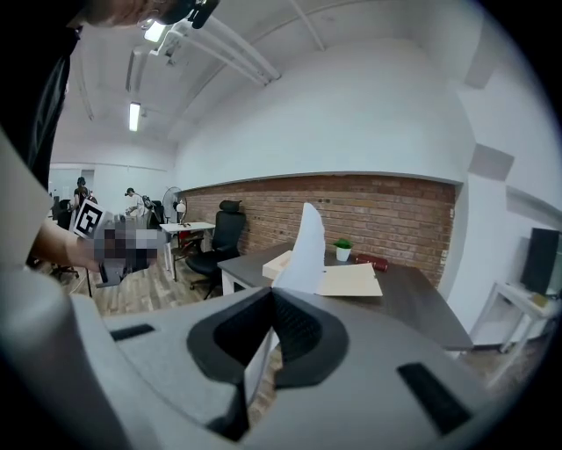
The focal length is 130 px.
### The spot at x=189, y=221 is less than 7 feet from camera, true? Answer yes or no.
No

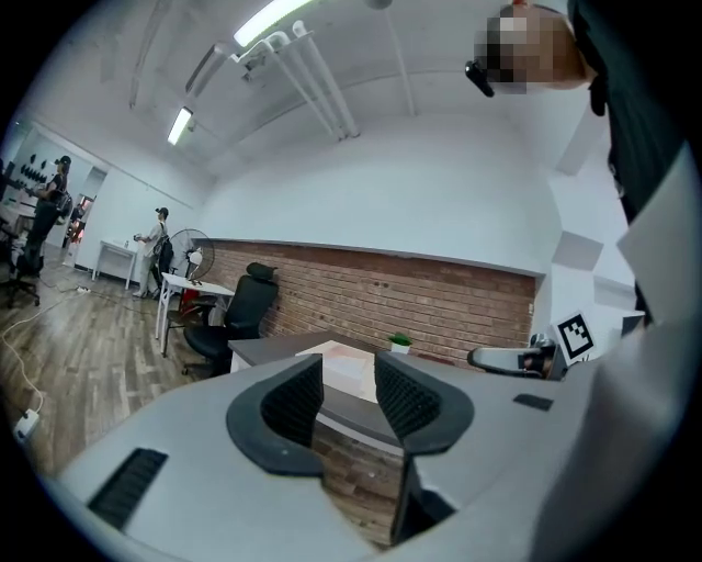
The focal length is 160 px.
### The spot at x=306, y=266 is less than 4 feet from camera, true? Answer yes or no.
No

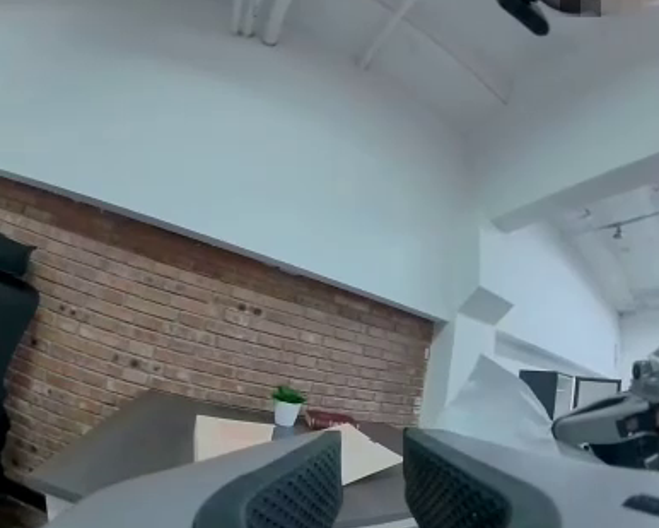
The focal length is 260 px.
### The spot at x=446, y=262 is less than 10 feet from camera, true? Answer yes or no.
Yes

